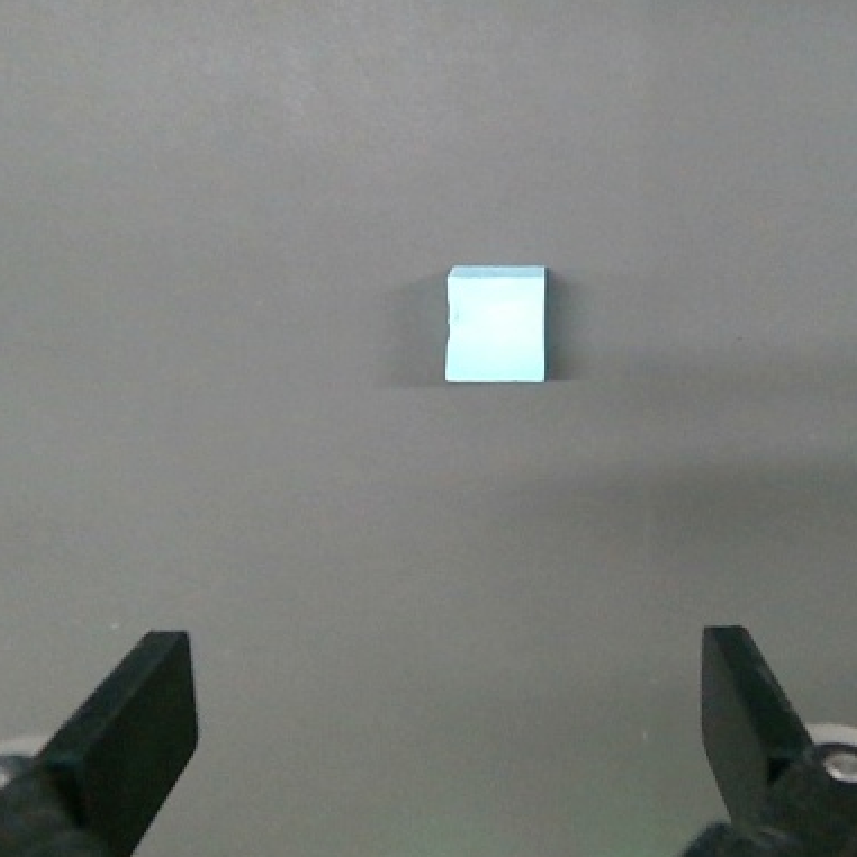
[request] How wide does the blue block measure?
[reply] Maybe 5.3 cm.
[request] I'd like the distance from the camera to the blue block.
[reply] 49.9 cm from the camera.
